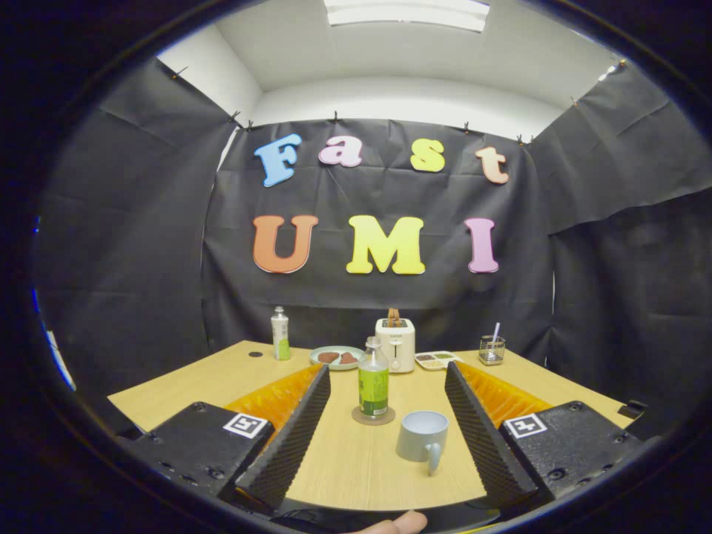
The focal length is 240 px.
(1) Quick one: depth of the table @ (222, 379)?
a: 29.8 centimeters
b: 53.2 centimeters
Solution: b
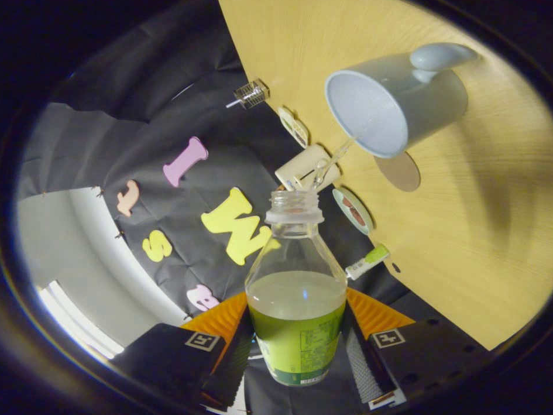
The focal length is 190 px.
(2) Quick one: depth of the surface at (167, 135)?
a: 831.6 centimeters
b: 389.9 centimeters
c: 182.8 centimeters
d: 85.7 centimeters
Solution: d
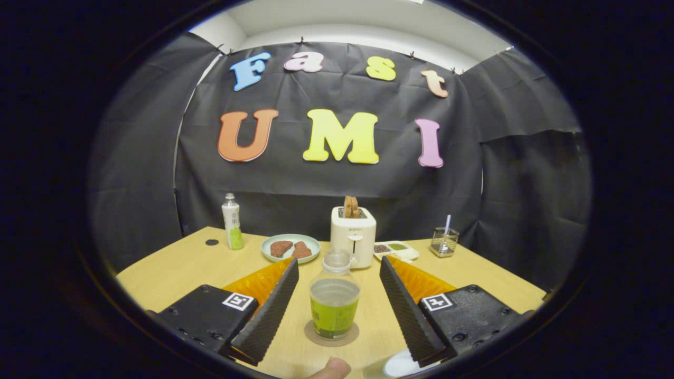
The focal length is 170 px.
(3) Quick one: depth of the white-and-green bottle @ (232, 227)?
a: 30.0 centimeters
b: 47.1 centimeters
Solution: b
